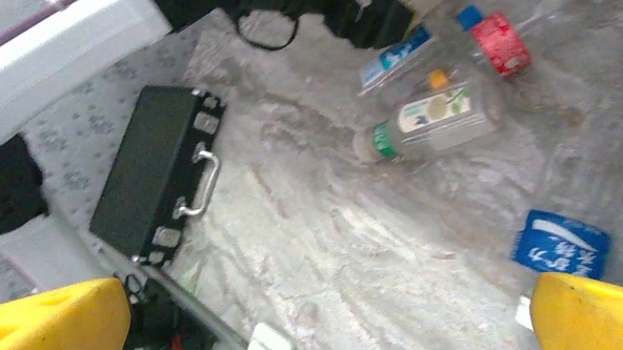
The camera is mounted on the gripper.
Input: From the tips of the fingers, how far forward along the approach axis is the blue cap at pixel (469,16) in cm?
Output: The blue cap at pixel (469,16): 38.1 cm.
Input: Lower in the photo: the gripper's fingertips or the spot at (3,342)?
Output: In the photo, the spot at (3,342) appears lower than the gripper's fingertips.
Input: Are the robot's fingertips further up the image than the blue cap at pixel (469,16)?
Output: No.
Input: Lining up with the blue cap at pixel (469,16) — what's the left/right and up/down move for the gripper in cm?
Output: Jog 15.4 cm right and 0.6 cm up.
